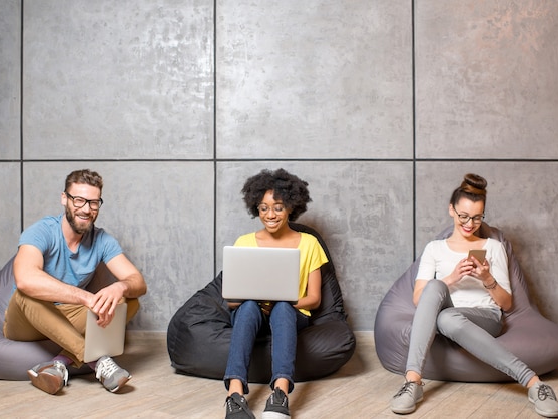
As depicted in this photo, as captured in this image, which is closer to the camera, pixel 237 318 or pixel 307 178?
pixel 237 318

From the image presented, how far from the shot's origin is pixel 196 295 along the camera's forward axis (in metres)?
3.55

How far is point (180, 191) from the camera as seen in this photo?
159 inches

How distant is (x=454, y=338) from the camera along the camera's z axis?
280 centimetres

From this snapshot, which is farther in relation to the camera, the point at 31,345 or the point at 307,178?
the point at 307,178

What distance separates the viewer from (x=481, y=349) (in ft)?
8.87

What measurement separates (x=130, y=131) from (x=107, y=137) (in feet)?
0.54

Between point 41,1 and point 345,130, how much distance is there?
2255 millimetres

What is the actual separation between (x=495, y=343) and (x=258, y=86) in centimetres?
224

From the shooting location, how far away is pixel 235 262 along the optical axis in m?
2.77

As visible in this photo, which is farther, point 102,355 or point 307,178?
point 307,178

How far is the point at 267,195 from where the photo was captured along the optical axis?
126 inches

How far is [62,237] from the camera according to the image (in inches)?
120

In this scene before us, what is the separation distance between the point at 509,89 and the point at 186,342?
104 inches

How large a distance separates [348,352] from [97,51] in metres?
2.59

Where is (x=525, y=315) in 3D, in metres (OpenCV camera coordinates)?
(1.36, 0.58, 3.30)

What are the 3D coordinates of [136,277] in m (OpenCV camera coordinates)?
(-0.74, 0.35, 3.10)

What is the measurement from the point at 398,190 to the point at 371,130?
442mm

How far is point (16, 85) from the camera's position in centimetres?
407

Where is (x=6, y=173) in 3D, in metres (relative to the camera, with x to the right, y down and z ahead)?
(-1.88, -0.25, 4.08)

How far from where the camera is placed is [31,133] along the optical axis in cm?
407
